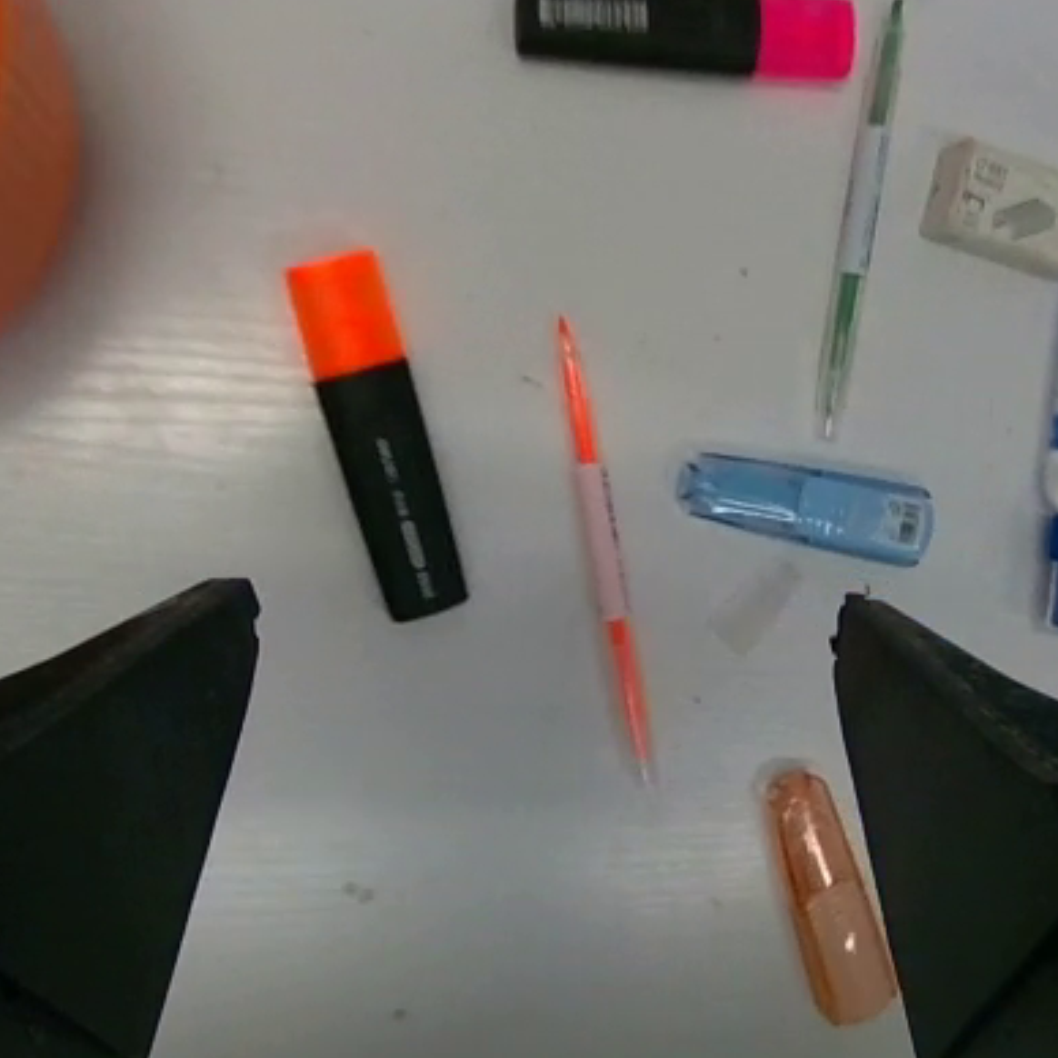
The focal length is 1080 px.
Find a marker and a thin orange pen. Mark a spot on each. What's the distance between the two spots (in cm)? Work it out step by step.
Marker: at (571, 20), depth ≈ 30.9 cm
Thin orange pen: at (590, 473), depth ≈ 32.5 cm
Gap in the image plane ≈ 13.1 cm
Depth gap = 32.5 − 30.9 = 1.6 cm
Total distance = √(gap in the image plane² + depth gap²) = √(13.1² + 1.6²) = 13.2 cm
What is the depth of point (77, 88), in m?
0.29
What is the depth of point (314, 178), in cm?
30.6
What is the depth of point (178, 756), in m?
0.12
